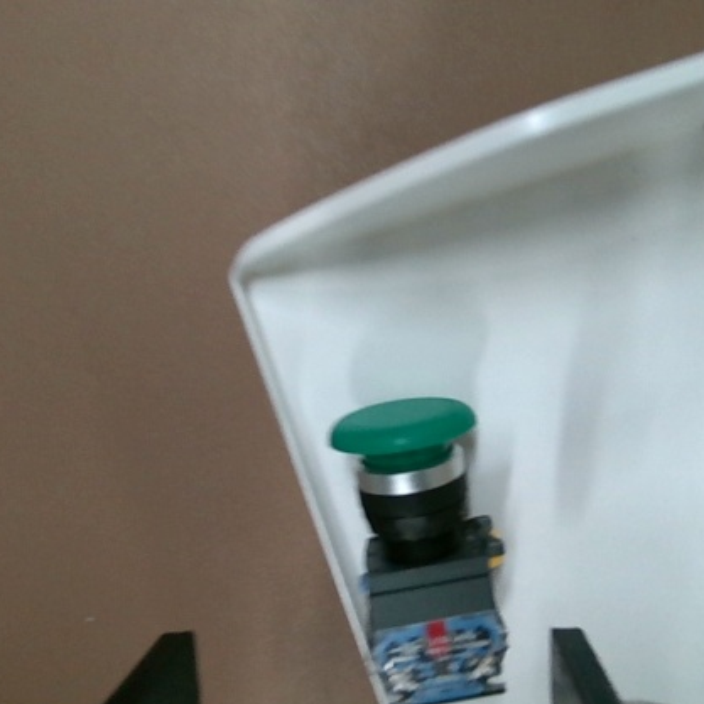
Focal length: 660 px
Sanity check: how long is the green cap really, in centimetres? Roughly is fine. Just the number.
Answer:
4
